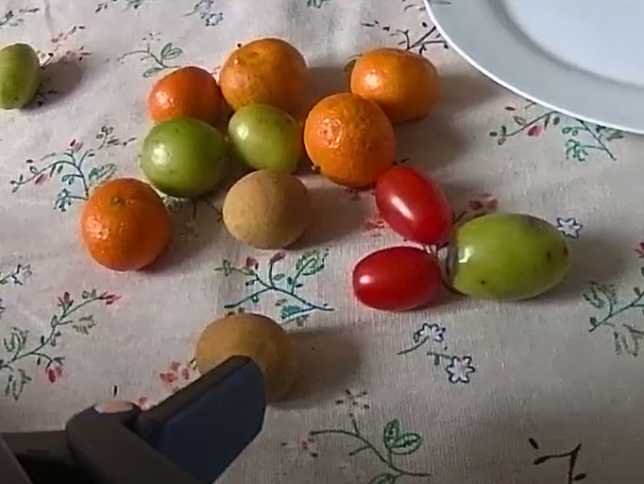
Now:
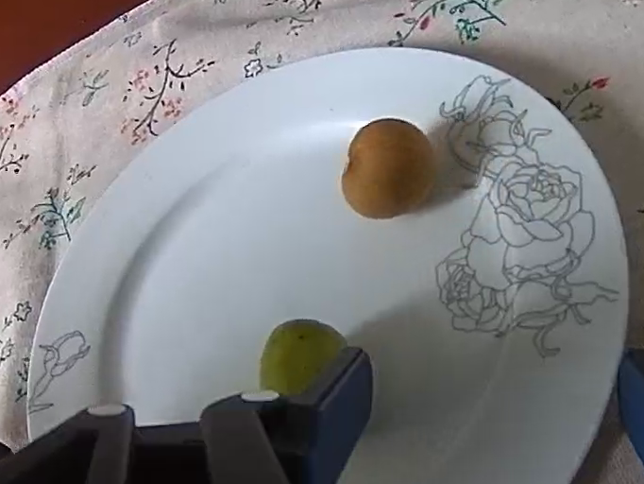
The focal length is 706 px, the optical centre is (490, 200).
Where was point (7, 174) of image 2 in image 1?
out of view
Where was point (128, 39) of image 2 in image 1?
out of view
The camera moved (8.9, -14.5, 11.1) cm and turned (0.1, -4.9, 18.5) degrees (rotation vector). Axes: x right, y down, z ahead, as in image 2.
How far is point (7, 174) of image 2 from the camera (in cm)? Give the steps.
Match in image 1: out of view, so can't triangulate
Depth ≈ 30.9 cm
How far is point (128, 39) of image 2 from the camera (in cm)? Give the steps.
Match in image 1: out of view, so can't triangulate
Depth ≈ 32.0 cm
